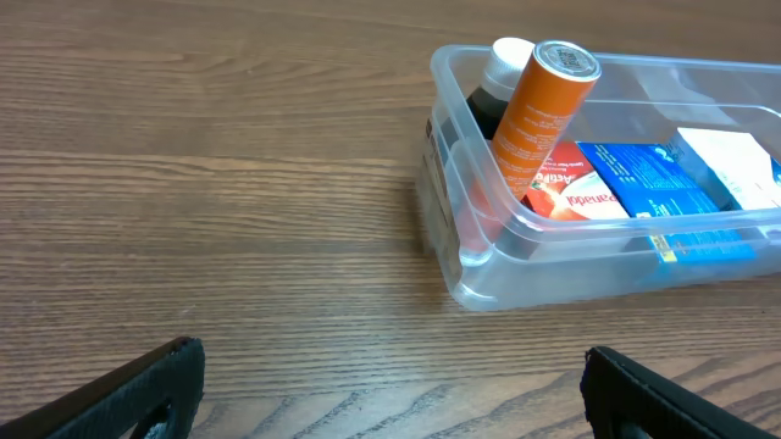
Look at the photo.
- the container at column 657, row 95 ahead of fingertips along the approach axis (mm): 220
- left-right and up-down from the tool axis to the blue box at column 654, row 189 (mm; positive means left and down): -186, 31
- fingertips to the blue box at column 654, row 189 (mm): 268
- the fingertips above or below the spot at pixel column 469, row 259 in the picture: below
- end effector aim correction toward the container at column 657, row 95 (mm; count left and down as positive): -188, -29
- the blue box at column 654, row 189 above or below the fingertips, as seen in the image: above
